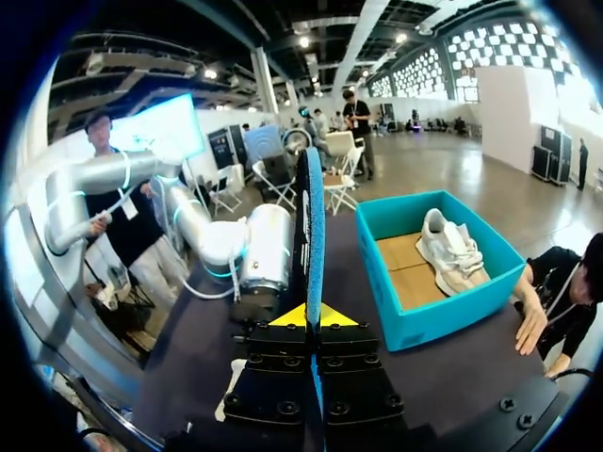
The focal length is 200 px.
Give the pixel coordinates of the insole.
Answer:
(310, 227)

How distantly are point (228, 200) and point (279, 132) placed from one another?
1.765 metres

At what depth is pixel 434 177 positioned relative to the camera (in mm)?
2934

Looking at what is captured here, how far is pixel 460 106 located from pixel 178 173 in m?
7.671

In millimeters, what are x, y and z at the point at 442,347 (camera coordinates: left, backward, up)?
(-247, -276, -226)

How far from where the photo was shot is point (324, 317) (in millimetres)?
98

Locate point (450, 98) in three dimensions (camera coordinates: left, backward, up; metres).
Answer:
(-4.613, -4.386, 4.526)

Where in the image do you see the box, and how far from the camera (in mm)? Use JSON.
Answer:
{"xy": [452, 315], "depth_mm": 251}

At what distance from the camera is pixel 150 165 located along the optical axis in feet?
1.345

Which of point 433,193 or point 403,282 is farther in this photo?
point 433,193

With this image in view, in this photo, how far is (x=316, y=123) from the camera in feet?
9.989

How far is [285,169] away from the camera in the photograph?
2427 mm

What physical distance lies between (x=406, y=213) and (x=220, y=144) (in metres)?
5.068

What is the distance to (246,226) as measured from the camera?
419 millimetres

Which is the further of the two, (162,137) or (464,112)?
(464,112)

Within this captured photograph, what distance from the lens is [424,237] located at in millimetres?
468

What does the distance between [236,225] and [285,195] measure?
2.488m

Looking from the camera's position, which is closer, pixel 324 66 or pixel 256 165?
pixel 256 165

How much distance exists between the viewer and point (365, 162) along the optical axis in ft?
10.977
